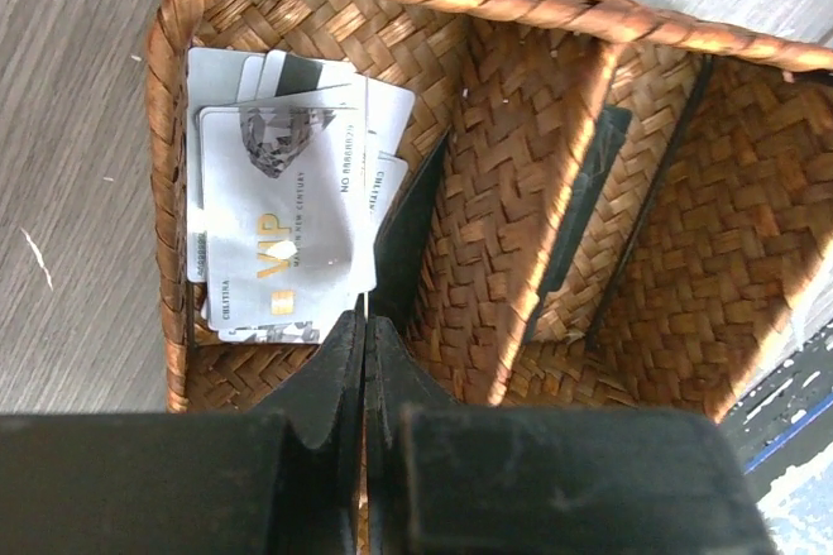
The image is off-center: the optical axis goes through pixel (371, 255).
> I need the 3D location of the card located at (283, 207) in the camera's coordinate frame (x right, y down, z forward). What is it in cm?
[-3.1, -1.7, 19.3]
